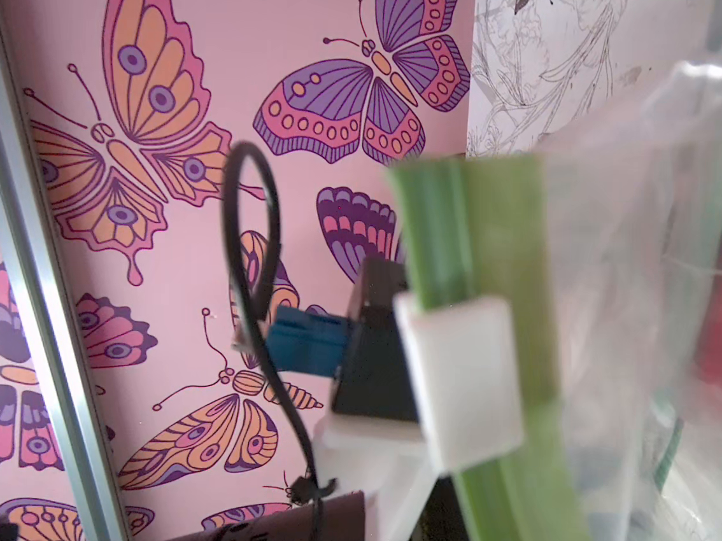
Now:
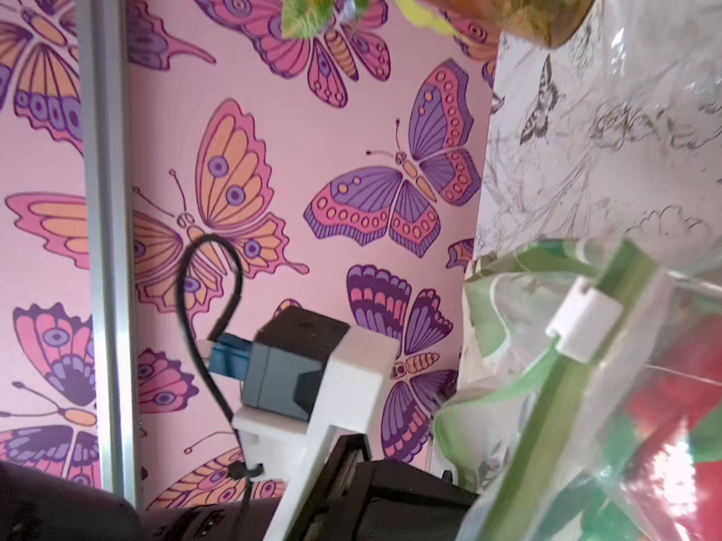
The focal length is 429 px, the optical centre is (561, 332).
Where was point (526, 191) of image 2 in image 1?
[525, 78]
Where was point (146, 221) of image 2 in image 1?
[50, 135]
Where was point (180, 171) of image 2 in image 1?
[83, 66]
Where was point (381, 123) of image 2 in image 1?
[338, 0]
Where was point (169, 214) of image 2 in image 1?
[78, 125]
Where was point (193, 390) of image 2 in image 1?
[150, 340]
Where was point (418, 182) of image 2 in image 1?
[393, 80]
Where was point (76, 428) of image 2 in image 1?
[19, 387]
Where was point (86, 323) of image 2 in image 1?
[1, 265]
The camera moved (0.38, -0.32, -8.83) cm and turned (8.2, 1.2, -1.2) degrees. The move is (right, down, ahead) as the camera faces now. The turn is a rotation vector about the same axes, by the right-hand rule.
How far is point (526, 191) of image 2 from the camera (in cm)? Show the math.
Match in image 1: (525, 78)
Lens distortion: small, but non-square pixels can throw off triangulation
Depth ≈ 49.3 cm
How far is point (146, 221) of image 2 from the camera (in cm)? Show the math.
Match in image 1: (50, 135)
Lens distortion: small, but non-square pixels can throw off triangulation
Depth ≈ 48.9 cm
